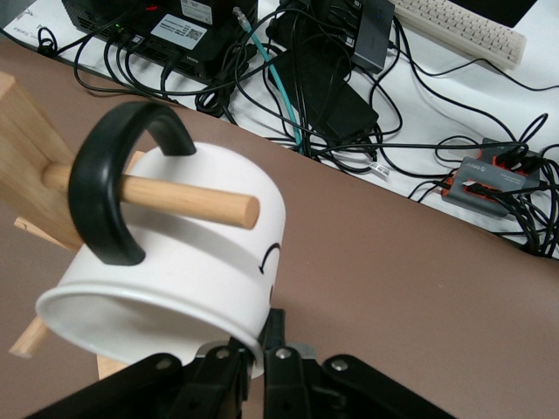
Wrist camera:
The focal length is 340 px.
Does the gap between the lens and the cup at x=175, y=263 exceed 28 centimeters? No
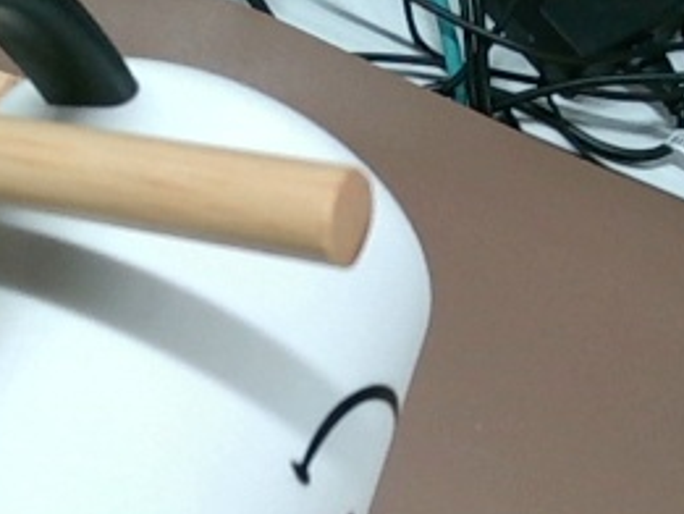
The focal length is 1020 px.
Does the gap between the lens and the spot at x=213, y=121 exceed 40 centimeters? No
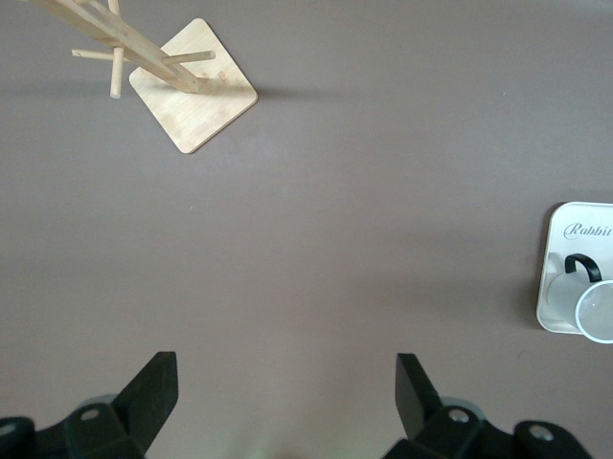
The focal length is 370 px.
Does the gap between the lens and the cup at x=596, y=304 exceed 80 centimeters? No
